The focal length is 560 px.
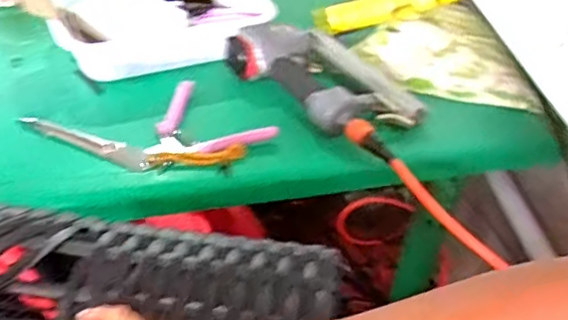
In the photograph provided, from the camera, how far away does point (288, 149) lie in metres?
0.64

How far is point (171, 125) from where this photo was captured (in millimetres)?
655

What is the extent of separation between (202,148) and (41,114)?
206 mm

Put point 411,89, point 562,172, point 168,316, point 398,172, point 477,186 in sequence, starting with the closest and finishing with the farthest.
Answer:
1. point 168,316
2. point 398,172
3. point 562,172
4. point 411,89
5. point 477,186

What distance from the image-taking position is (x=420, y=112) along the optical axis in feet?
2.22

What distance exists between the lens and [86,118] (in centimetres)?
67.8

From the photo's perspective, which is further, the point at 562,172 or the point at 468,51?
the point at 468,51

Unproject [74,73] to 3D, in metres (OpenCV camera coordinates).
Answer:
(-0.270, -0.111, 0.724)

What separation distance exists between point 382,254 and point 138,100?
595 mm

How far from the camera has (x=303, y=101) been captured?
674mm

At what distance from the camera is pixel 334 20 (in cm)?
83.8

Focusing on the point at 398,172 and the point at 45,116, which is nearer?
the point at 398,172

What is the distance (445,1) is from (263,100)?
359 millimetres

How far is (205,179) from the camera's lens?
617 mm

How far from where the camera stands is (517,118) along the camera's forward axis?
67.2 cm

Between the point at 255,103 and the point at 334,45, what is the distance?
0.15m

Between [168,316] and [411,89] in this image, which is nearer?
[168,316]

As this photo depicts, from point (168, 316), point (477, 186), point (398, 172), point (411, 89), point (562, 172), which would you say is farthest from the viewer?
point (477, 186)

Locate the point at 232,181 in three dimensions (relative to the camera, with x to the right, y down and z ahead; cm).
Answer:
(-5.7, 2.4, 62.1)

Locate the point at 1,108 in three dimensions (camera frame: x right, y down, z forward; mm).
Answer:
(-336, -62, 670)

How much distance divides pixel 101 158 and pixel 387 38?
1.370 ft

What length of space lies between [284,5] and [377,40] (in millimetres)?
193

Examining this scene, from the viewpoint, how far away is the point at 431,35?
75.5 centimetres
